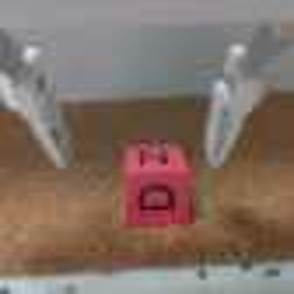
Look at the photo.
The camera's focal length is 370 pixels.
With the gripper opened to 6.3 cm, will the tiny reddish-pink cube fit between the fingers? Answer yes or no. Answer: yes
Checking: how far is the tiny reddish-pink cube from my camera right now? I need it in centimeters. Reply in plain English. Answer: From where the picture was taken, the tiny reddish-pink cube is about 19.0 cm away.
